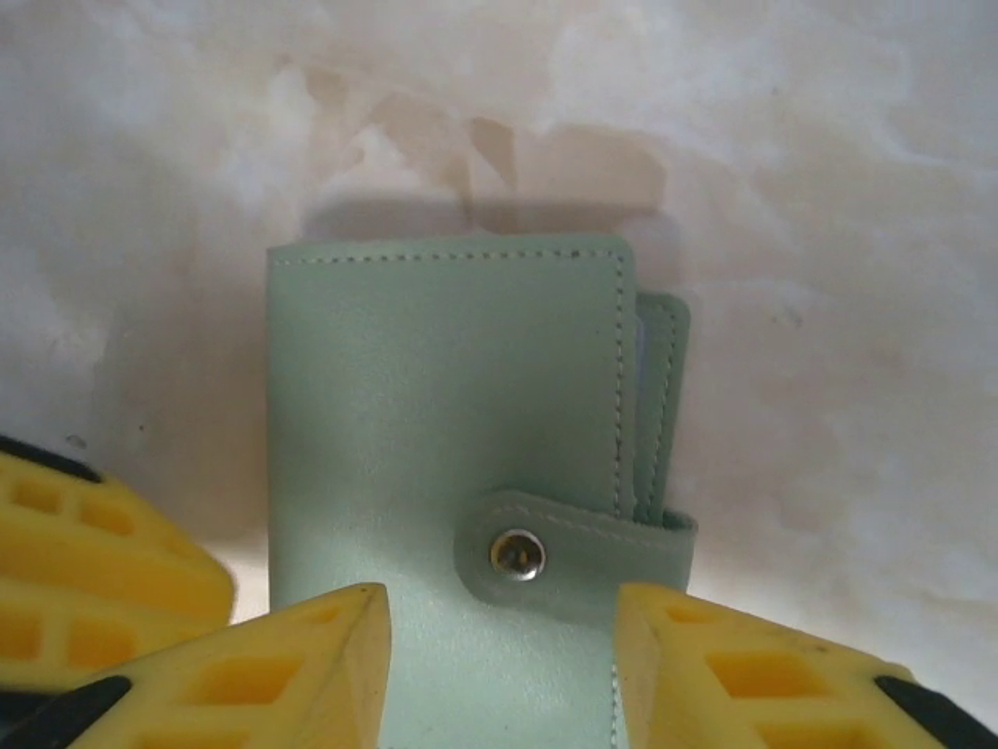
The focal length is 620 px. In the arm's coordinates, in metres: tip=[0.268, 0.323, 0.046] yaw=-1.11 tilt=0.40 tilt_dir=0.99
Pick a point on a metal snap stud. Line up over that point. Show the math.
Metal snap stud: at (518, 554)
Where the gripper would land: (521, 569)
Error right in the image ≈ 0.000 m
Error up in the image ≈ 0.004 m
Image right, in the arm's axes = (cos(yaw), sin(yaw)) = (cos(-1.11), sin(-1.11)) = (0.445, -0.896)
Image up, in the arm's axes = (-sin(yaw), cos(yaw)) = (0.896, 0.445)
Move = error right · image right + error up · image up = 0.000 · (0.445, -0.896) + 0.004 · (0.896, 0.445) = (0.004, 0.002) m
Target = tip + move = (0.268, 0.323) + (0.004, 0.002) = (0.272, 0.325) m
Distance to move = √(0.004² + 0.002²) = 0.004 m
Lined up before the move (within 0.02 m)? 0.004 < 0.02, so yes
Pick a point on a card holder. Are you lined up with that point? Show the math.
Card holder: at (456, 390)
Where the gripper would land: (521, 569)
Error right in the image ≈ -0.012 m
Error up in the image ≈ 0.032 m
Image right, in the arm's axes = (cos(yaw), sin(yaw)) = (cos(-1.11), sin(-1.11)) = (0.445, -0.896)
Image up, in the arm's axes = (-sin(yaw), cos(yaw)) = (0.896, 0.445)
Move = error right · image right + error up · image up = -0.012 · (0.445, -0.896) + 0.032 · (0.896, 0.445) = (0.023, 0.025) m
Target = tip + move = (0.268, 0.323) + (0.023, 0.025) = (0.291, 0.348) m
Distance to move = √(0.023² + 0.025²) = 0.034 m
Lined up (within 0.02 m)? 0.034 ≥ 0.02, so no
